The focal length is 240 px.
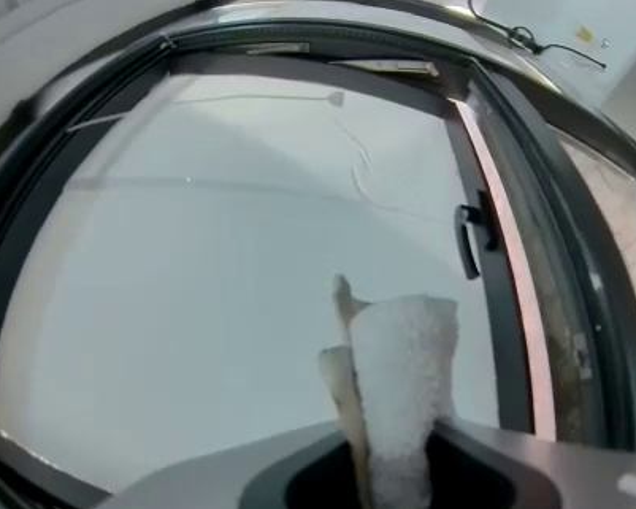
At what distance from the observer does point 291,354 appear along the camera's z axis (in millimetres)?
200

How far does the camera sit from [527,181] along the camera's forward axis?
0.740 feet

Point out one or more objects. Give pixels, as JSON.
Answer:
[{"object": "cloth", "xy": [402, 406]}]

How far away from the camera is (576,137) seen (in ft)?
1.468

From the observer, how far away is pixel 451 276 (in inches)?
9.95

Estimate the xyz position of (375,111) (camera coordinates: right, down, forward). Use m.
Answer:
(0.096, -0.277, 0.430)

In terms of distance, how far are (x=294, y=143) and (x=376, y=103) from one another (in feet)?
0.753

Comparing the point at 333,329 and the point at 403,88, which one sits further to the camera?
the point at 403,88

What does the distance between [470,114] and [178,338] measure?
57.6 centimetres

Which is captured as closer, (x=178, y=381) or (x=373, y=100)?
(x=178, y=381)

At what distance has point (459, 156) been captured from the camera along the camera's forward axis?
38.0cm

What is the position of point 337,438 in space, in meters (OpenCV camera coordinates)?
(0.004, 0.067, 0.072)

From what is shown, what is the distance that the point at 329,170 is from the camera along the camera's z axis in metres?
0.323

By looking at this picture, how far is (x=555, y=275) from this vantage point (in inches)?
6.72

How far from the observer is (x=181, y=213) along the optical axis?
0.890ft

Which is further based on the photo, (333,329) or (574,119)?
(574,119)

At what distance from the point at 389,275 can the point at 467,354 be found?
0.122 m

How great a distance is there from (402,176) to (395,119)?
0.175 metres
